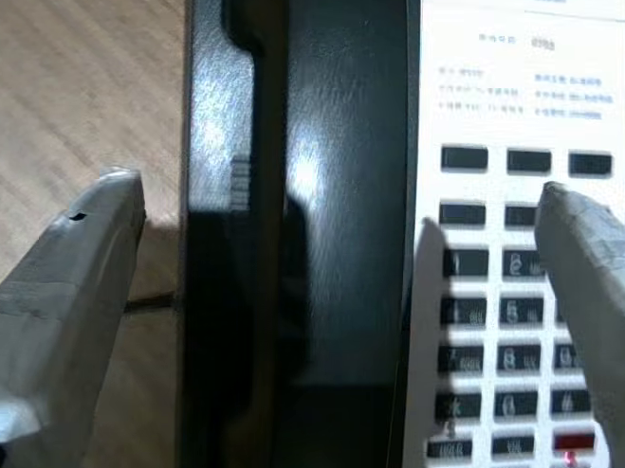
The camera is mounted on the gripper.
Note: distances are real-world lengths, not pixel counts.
Query: how far apart the spot at pixel (22, 130) and the spot at pixel (476, 69)
Result: About 160 mm.
Query: Give me the depth of the spot at pixel (22, 130).
Result: About 221 mm.
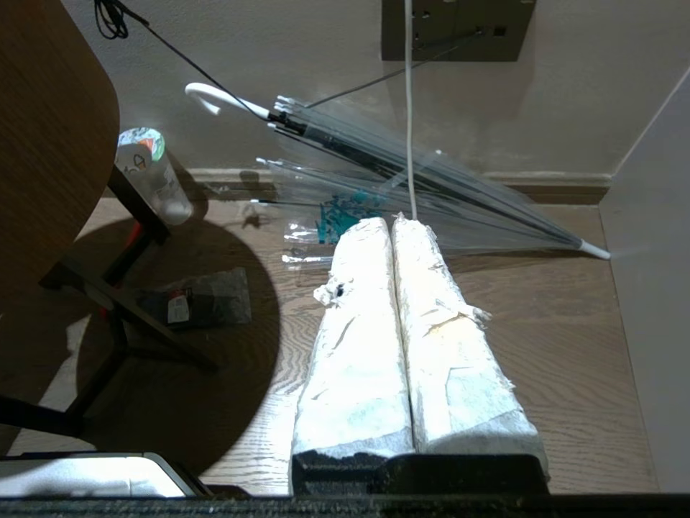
Query: how far apart the spot at pixel (204, 462) and the spot at pixel (590, 120)
Result: About 780 mm.
Query: Give me the depth of the spot at pixel (590, 120).
Result: About 687 mm.
